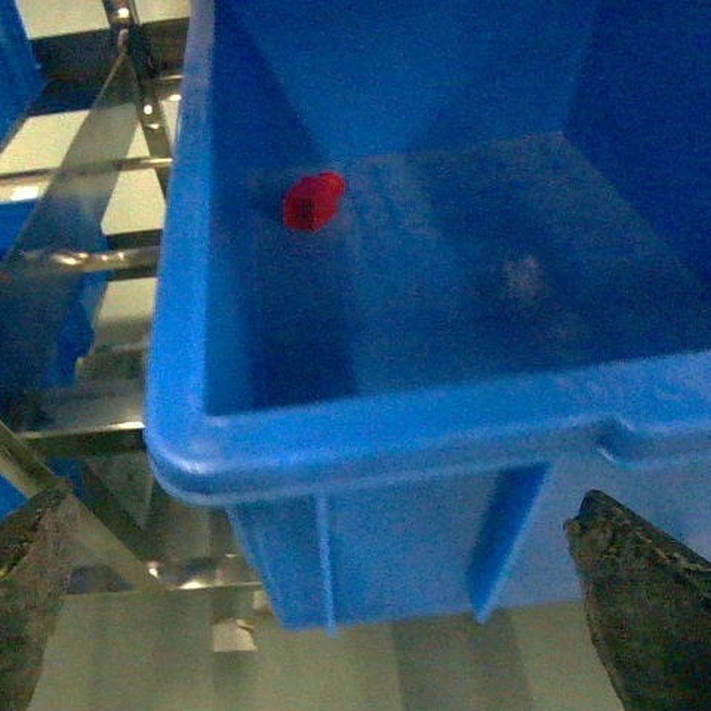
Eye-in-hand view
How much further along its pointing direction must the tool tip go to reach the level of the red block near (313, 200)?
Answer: 0.436 metres or so.
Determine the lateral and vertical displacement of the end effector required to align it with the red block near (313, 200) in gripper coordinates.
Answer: You'd move 0.018 metres right and 0.058 metres down.
